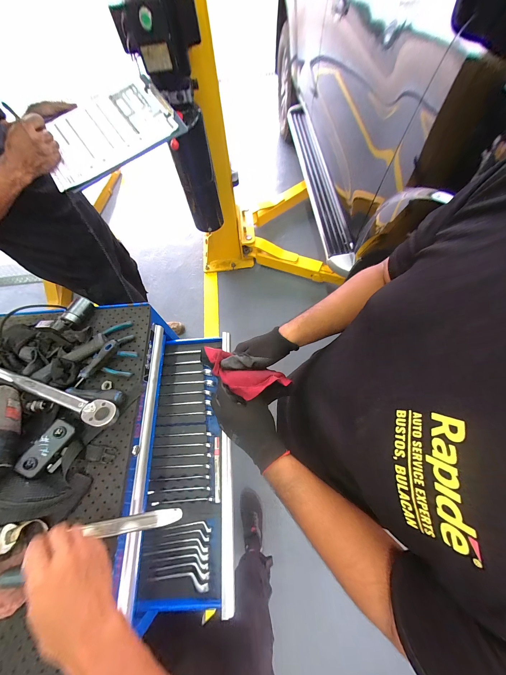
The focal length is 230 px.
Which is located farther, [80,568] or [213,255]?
[213,255]

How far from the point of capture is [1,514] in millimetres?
370

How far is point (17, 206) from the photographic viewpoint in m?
0.617

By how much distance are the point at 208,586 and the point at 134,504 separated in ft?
0.778

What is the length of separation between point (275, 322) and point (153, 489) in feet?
4.685

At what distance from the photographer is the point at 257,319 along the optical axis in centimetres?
179.8

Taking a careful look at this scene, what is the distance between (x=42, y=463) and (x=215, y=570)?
408 mm

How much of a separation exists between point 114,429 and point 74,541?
0.593 feet

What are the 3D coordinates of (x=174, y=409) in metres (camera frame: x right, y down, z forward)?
(-0.213, 0.198, 0.626)

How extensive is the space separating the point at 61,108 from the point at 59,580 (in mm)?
997

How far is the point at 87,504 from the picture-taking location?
416 millimetres

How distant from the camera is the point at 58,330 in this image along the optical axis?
47.6 cm

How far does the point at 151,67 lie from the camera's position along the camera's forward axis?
0.775 metres

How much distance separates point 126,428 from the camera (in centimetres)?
46.9

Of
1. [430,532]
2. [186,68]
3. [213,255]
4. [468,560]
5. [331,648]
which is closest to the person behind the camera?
[468,560]

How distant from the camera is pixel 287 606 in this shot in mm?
1164

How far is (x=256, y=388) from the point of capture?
37.8 cm

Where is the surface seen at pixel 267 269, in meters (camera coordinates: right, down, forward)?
(0.110, -0.519, 1.737)

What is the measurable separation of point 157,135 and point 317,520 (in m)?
0.913

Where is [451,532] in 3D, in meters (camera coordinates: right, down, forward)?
(0.138, 0.135, 0.159)

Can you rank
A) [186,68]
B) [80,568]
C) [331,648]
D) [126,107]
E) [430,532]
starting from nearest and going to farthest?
[430,532] → [80,568] → [126,107] → [186,68] → [331,648]

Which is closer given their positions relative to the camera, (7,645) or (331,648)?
(7,645)

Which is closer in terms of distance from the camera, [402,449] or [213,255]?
[402,449]
